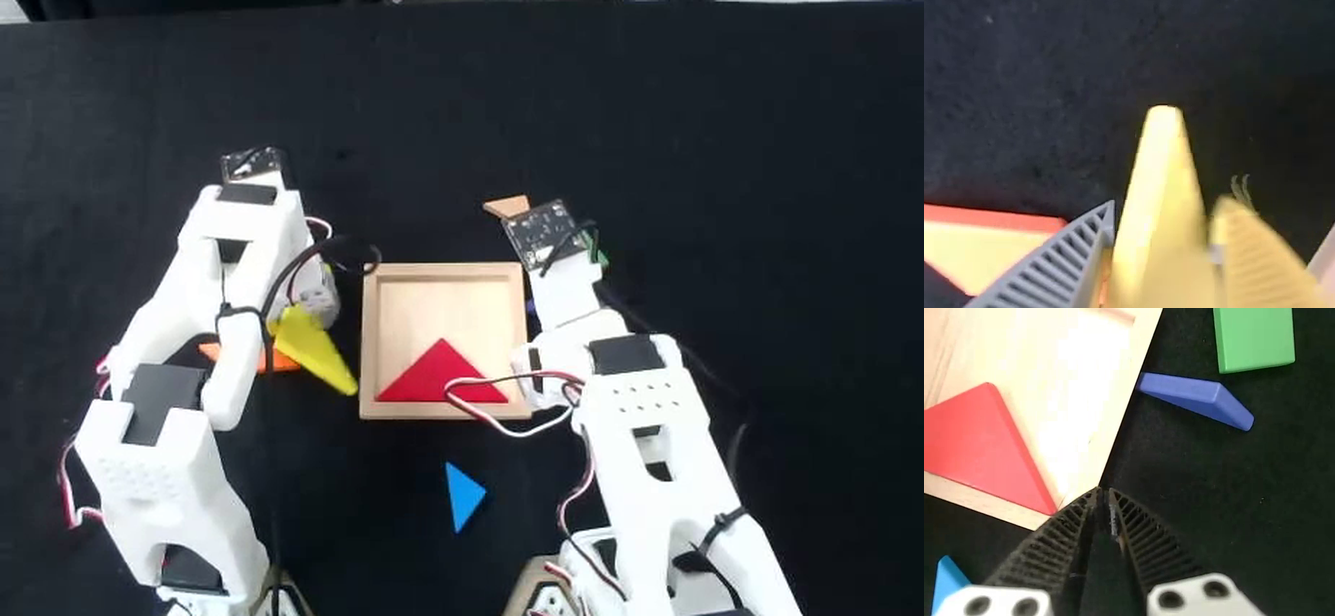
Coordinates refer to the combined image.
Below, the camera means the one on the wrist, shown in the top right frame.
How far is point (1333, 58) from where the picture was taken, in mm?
96 mm
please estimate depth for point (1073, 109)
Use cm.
10.4 cm
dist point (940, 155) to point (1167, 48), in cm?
6.2 cm
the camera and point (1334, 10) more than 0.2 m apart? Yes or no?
no
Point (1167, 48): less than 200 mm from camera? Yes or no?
yes
